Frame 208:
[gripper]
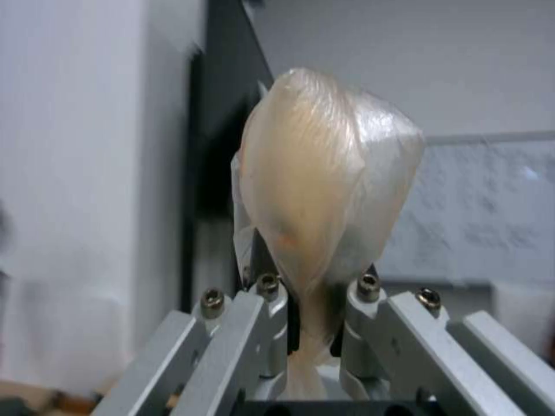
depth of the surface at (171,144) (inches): 33.4
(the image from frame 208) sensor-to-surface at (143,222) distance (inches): 30.4
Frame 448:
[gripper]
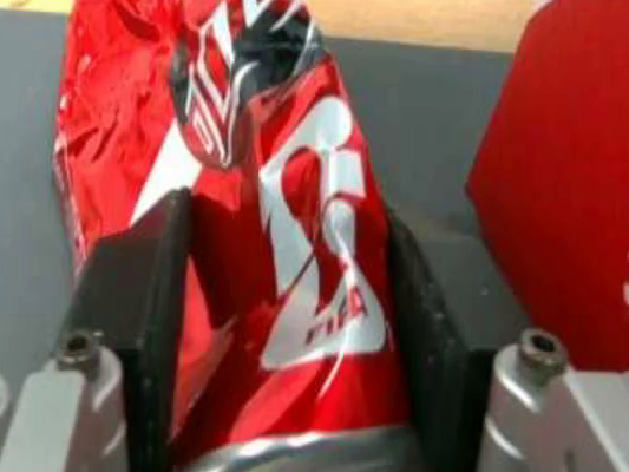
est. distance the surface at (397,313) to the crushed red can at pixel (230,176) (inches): 1.6
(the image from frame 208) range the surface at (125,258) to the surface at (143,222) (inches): 3.9
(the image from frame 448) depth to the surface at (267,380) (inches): 4.2
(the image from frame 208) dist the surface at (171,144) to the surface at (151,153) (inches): 3.2
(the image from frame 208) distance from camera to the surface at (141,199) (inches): 30.2
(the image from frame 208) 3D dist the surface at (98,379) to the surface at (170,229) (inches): 14.4
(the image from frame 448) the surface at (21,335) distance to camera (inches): 5.5
